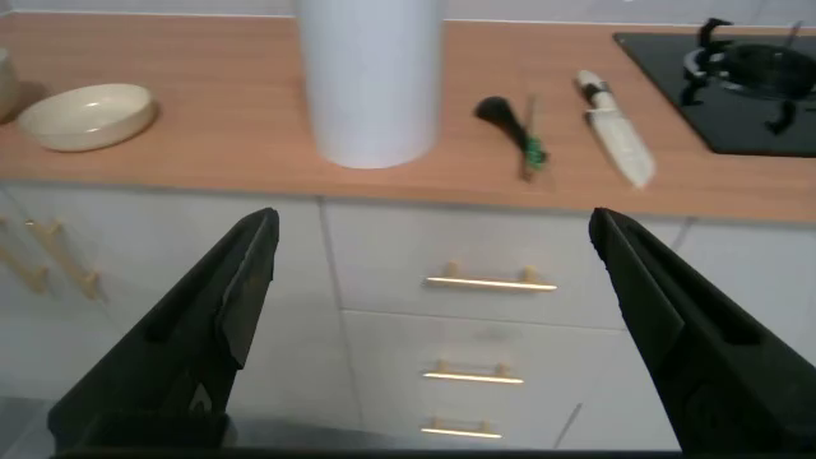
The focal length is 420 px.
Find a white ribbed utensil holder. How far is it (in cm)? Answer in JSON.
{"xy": [370, 77], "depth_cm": 34.9}
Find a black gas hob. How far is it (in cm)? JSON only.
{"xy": [732, 64], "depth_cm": 57.6}
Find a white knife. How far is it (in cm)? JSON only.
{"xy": [616, 128], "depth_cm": 45.6}
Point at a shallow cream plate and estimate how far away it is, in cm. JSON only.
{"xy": [84, 115], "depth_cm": 49.3}
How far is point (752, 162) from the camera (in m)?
0.431
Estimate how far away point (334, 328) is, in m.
0.590
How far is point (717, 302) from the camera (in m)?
0.081
